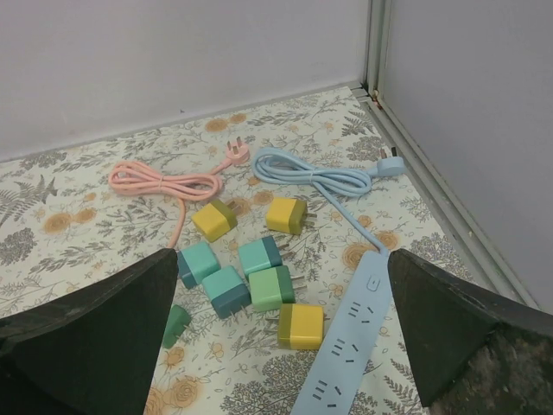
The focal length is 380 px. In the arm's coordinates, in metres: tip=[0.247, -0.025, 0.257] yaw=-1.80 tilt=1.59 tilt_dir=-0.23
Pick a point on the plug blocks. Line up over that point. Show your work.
Plug blocks: pixel (260, 277)
Where the gripper would land: (315, 414)
Gap right in the picture ≈ -0.052 m
Gap up in the picture ≈ 0.133 m
Picture right, in the arm's axes = (cos(yaw), sin(yaw)) = (cos(-1.80), sin(-1.80)) = (-0.227, -0.974)
Picture up, in the arm's axes = (-sin(yaw), cos(yaw)) = (0.974, -0.227)
Move = gap right × picture right + gap up × picture up = -0.052 × (-0.227, -0.974) + 0.133 × (0.974, -0.227) = (0.141, 0.020) m
New position = tip + move = (0.247, -0.025) + (0.141, 0.020) = (0.388, -0.005) m
Length of the move = √(0.141² + 0.020²) = 0.142 m
Lined up before the move (within 0.02 m)? 0.142 ≥ 0.02, so no
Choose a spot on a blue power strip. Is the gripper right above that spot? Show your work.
Blue power strip: pixel (346, 346)
Where the gripper would land: (315, 414)
Gap right in the picture ≈ 0.034 m
Gap up in the picture ≈ 0.050 m
Picture right, in the arm's axes = (cos(yaw), sin(yaw)) = (cos(-1.80), sin(-1.80)) = (-0.227, -0.974)
Picture up, in the arm's axes = (-sin(yaw), cos(yaw)) = (0.974, -0.227)
Move = gap right × picture right + gap up × picture up = 0.034 × (-0.227, -0.974) + 0.050 × (0.974, -0.227) = (0.041, -0.044) m
New position = tip + move = (0.247, -0.025) + (0.041, -0.044) = (0.288, -0.069) m
Length of the move = √(0.041² + (-0.044)²) = 0.060 m
Lined up (within 0.02 m)? 0.060 ≥ 0.02, so no
